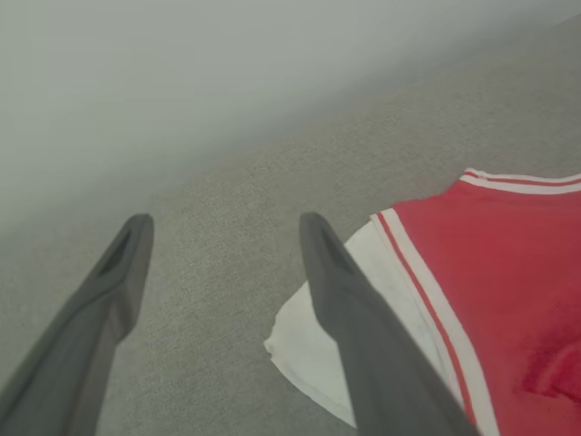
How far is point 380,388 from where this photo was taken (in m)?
0.069

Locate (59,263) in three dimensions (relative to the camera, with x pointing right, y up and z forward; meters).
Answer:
(-0.202, -0.040, 0.301)

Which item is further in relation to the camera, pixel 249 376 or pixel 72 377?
pixel 249 376

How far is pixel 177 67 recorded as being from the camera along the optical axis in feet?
1.271

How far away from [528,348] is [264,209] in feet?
0.666

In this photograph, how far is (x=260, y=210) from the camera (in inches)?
12.64

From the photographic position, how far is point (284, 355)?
0.808 feet

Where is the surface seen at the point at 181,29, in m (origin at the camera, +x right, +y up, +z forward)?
(-0.112, 0.195, 0.361)

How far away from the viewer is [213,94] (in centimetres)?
43.5

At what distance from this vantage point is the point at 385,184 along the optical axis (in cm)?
32.9

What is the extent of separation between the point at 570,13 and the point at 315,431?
0.808m

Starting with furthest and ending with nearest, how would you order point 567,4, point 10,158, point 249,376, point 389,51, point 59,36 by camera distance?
point 567,4
point 389,51
point 10,158
point 59,36
point 249,376

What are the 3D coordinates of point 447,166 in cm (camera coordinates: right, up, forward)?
(13.4, 4.5, 33.6)

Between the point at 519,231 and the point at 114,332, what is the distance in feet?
0.974

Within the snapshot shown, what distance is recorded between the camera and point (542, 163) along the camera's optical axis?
331 mm

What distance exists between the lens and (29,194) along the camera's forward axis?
40.6 centimetres

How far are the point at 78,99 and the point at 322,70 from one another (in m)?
0.305

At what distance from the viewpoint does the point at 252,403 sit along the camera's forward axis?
0.755 feet

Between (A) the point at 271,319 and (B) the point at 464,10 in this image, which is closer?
(A) the point at 271,319

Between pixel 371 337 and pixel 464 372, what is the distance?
0.648 feet

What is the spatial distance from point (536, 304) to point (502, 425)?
0.261ft

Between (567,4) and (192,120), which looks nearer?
(192,120)

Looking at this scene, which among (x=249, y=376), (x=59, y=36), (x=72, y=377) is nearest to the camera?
(x=72, y=377)
